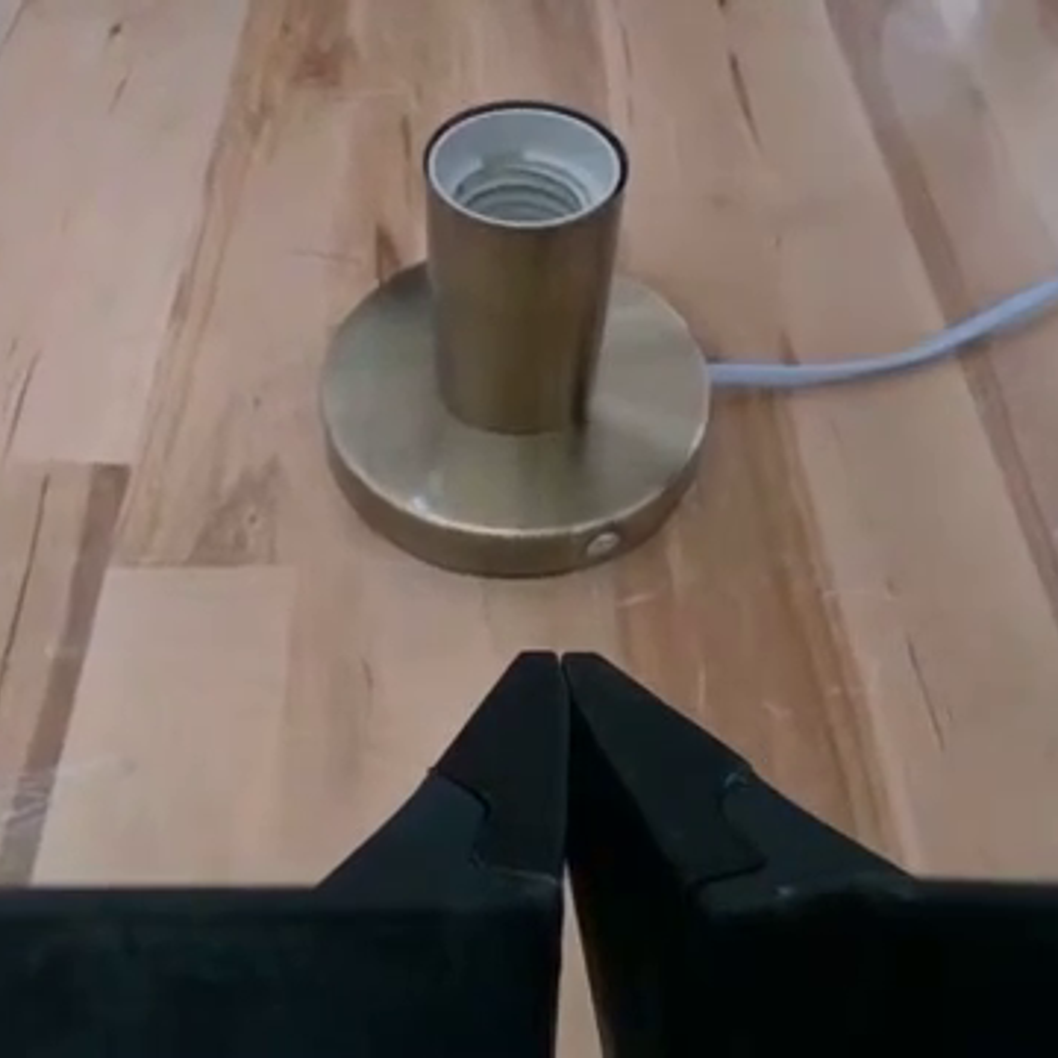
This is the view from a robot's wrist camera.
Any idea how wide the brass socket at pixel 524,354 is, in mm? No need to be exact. Approx. 93 mm.
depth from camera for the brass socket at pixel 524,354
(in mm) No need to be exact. Approx. 203 mm.
